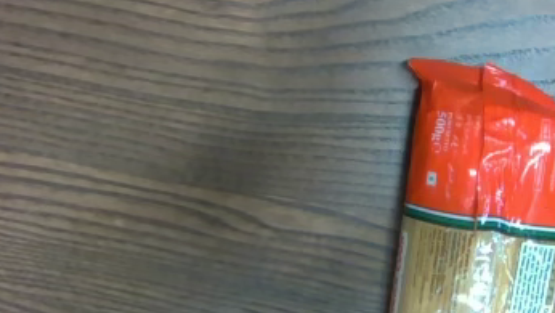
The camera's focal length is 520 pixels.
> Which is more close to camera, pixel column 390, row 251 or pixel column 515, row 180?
pixel column 515, row 180
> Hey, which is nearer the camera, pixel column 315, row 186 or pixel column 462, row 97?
pixel column 462, row 97
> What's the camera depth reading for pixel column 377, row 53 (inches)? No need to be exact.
9
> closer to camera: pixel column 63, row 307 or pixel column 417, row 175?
pixel column 417, row 175
